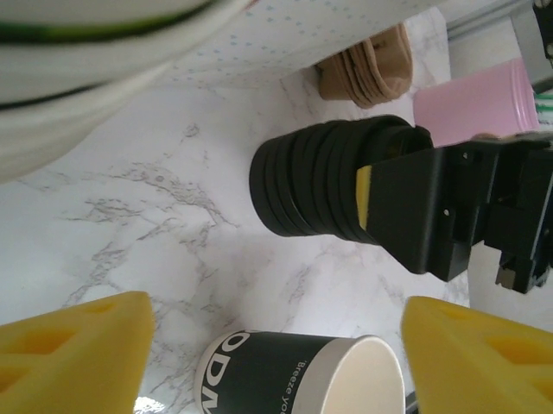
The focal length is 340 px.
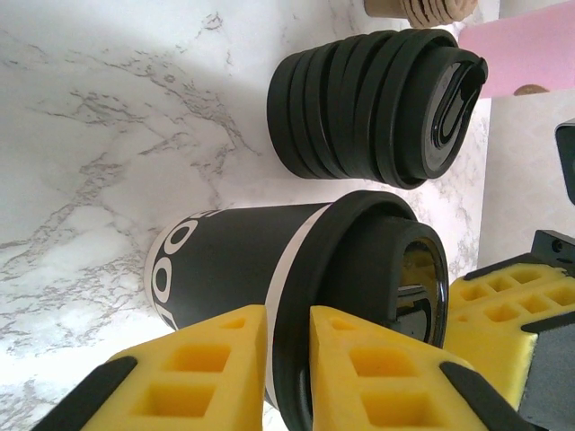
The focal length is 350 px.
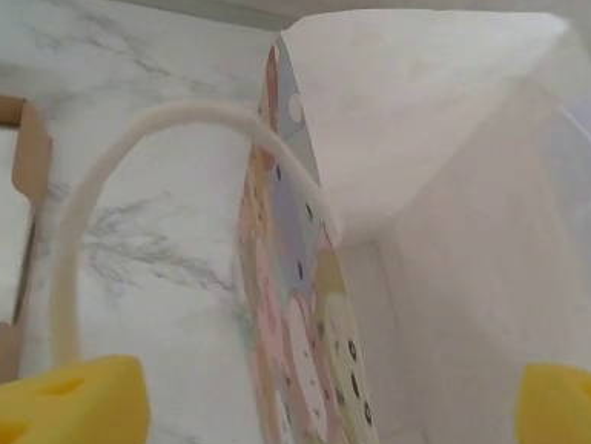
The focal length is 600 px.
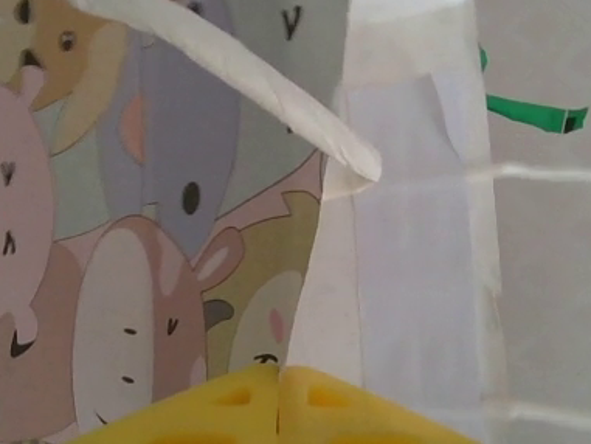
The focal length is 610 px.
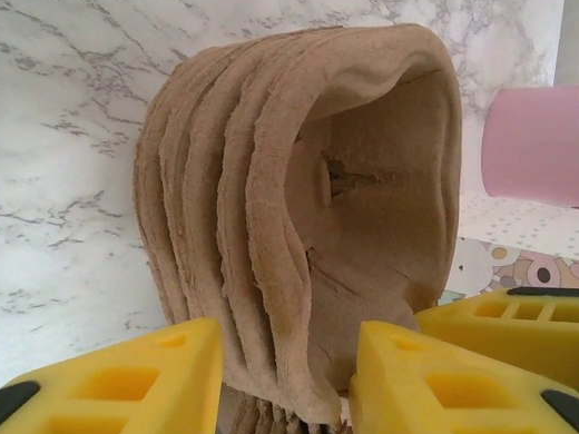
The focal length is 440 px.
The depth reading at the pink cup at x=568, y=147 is 35 centimeters.
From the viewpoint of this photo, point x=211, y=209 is 9 centimeters away.
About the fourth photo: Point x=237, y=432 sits 7 centimeters from the camera.
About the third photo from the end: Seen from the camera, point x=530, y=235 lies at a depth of 26 centimeters.
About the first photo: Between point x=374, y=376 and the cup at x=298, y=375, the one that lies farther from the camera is point x=374, y=376.
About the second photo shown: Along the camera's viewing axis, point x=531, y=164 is 68 centimeters out.
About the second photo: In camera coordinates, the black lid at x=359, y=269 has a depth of 10 centimeters.
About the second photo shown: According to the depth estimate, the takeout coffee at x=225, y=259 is 13 centimeters from the camera.
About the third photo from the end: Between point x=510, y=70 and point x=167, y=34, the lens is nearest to point x=510, y=70.
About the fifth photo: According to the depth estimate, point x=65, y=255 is 14 centimeters from the camera.
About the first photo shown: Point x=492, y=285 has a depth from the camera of 70 centimeters.
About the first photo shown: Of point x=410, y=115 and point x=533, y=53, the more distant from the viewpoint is point x=410, y=115.
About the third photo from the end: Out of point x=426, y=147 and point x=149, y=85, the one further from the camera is point x=149, y=85.
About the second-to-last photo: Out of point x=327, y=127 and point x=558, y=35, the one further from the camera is point x=558, y=35.
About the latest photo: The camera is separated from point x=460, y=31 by 32 centimeters.
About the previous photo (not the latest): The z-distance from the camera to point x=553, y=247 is 49 centimeters.
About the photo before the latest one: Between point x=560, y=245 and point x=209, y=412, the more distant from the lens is point x=560, y=245.
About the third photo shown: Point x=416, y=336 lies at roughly 42 centimeters from the camera.
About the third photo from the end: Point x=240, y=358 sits 42 centimeters from the camera.
